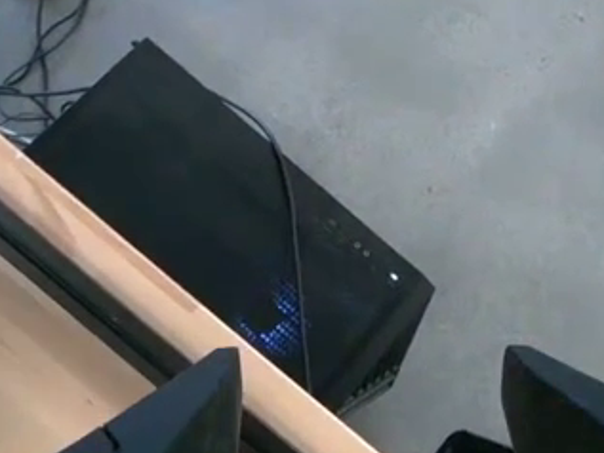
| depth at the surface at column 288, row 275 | 27.4 inches |
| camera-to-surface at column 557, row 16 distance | 54.5 inches |
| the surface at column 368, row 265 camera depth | 27.9 inches |
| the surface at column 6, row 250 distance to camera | 13.1 inches |
